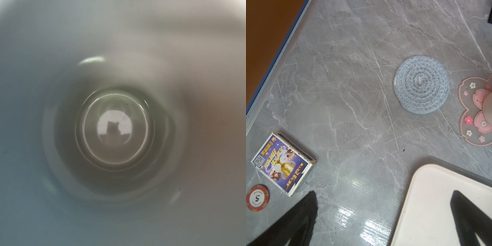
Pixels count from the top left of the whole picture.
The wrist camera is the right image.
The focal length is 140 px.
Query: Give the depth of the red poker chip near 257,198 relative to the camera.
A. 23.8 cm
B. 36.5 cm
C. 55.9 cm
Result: A. 23.8 cm
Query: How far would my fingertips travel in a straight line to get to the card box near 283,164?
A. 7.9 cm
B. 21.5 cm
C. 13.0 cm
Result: B. 21.5 cm
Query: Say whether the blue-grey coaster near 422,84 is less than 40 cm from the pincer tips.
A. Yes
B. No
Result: A. Yes
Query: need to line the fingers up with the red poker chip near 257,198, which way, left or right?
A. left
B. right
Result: A. left
